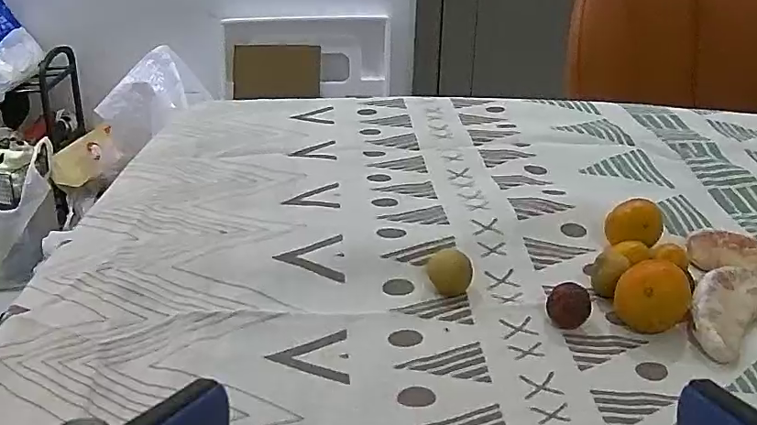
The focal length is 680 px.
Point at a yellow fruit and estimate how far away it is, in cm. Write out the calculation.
Position in the image: (653, 291)
Opposite edges: (652, 259), (652, 332)
Size in the image = 332 - 259 = 73 px
True size: about 4.0 cm
Depth = focal length * true size / size in the image = 680 * 4.0 / 73 = 37.3 cm
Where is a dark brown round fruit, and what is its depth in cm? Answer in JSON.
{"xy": [566, 304], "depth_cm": 36.7}
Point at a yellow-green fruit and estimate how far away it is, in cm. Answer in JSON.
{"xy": [450, 270], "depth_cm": 39.0}
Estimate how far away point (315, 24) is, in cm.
174.7
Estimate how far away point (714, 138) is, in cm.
62.3
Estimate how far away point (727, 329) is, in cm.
36.0
